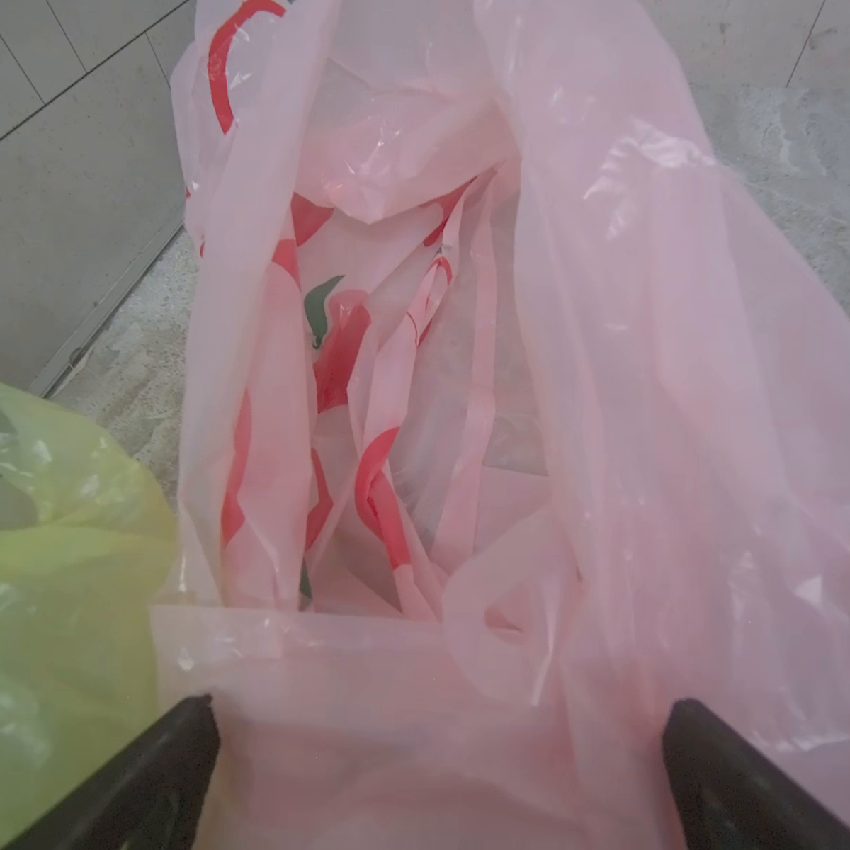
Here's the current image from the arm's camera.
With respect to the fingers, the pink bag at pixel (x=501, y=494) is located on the right.
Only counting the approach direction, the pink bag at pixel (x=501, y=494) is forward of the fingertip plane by 0.080 meters.
